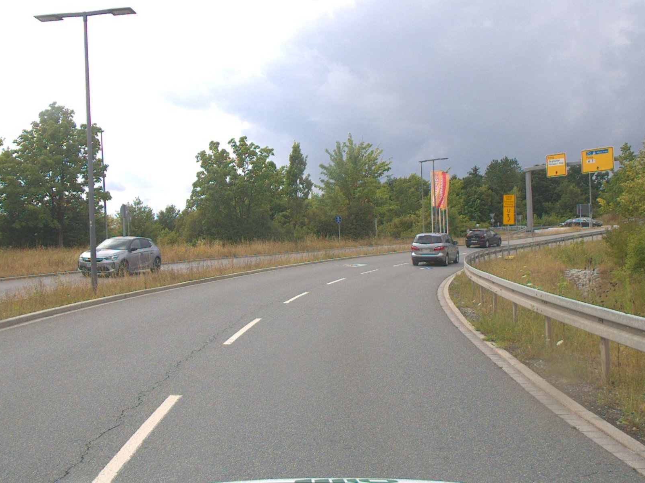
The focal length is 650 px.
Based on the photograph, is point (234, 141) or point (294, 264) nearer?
point (294, 264)

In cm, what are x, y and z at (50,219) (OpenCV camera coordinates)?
(-1810, -137, 4296)

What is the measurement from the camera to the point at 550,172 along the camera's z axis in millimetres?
64638

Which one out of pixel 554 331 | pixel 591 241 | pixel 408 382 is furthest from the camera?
pixel 591 241

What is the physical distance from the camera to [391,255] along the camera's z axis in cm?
4186

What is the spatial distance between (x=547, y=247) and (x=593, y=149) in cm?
2431

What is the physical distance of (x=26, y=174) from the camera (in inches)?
1642

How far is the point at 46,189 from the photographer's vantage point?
135ft

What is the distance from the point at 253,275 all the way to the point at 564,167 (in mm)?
48140

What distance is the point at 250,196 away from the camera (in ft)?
175

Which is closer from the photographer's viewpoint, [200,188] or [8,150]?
[8,150]

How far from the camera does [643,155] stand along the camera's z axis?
21764 millimetres

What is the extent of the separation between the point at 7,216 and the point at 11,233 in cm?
189

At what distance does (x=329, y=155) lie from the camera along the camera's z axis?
6571 centimetres

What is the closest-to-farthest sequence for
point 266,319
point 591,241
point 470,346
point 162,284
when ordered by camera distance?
point 470,346, point 266,319, point 162,284, point 591,241

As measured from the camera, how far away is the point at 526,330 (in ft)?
32.5

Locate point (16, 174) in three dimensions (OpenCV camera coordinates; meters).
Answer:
(-19.77, -4.16, 41.75)

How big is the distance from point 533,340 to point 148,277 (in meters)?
13.5

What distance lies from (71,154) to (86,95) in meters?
31.3

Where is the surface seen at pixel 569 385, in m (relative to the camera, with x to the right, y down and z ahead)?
(2.66, 1.49, 7.07)

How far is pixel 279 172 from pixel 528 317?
168ft

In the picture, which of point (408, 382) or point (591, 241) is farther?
point (591, 241)

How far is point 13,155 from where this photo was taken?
4471cm
